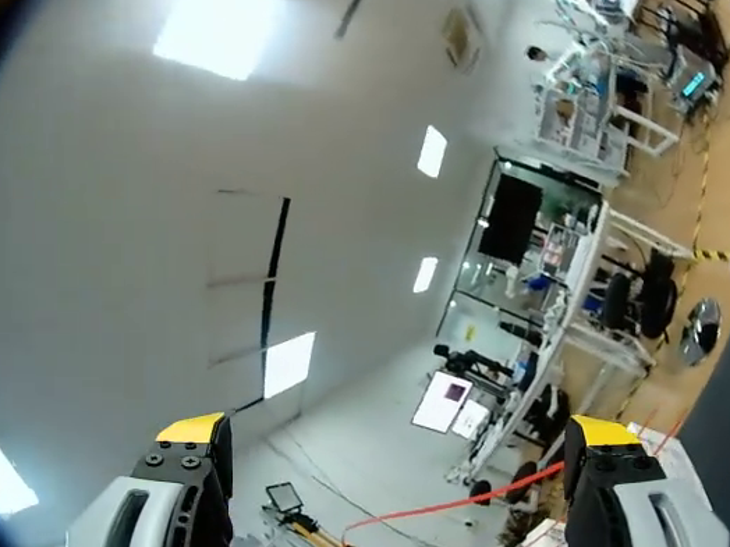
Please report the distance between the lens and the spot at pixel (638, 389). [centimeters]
114.8
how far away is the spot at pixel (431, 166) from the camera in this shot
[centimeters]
354.4
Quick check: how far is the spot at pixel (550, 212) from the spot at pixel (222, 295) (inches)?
220.5
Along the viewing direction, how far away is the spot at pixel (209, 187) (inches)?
56.6
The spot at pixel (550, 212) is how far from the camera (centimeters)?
480.1
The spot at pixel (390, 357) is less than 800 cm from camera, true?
Yes
